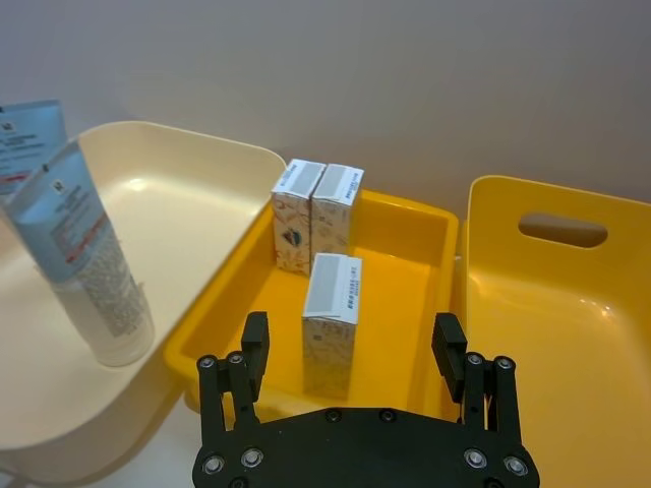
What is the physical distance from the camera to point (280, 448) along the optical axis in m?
0.110

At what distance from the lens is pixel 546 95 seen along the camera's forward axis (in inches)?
12.99

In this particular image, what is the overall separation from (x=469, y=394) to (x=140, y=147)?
48.9cm

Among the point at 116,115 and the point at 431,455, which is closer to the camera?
the point at 431,455

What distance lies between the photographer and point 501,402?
0.133 metres

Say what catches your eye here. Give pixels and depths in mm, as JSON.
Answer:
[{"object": "lone carton", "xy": [332, 304], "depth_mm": 259}]

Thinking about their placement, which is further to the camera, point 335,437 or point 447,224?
point 447,224

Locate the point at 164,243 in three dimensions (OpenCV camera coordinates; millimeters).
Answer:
(-180, 0, 440)

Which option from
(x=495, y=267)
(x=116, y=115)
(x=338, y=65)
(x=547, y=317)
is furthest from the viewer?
(x=116, y=115)

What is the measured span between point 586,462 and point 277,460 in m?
0.305

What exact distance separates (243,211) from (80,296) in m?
0.246

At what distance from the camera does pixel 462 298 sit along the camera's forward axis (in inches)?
10.58

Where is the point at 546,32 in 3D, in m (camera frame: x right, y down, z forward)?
(0.168, -0.163, 0.303)

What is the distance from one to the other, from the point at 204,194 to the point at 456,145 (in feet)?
0.999

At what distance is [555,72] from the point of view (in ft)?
1.043

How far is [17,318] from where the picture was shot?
0.357 metres

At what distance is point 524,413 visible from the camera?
0.324 meters

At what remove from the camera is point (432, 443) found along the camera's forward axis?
112mm
